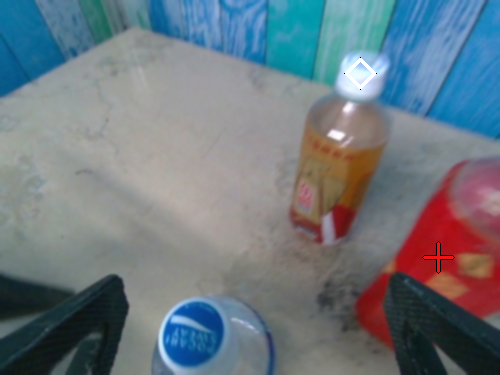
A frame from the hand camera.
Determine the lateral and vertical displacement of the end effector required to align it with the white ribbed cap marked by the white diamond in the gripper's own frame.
0.067 metres to the right; 0.046 metres up.

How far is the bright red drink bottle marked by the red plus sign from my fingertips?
About 0.120 metres.

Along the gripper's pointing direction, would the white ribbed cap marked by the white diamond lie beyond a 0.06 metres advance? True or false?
True.

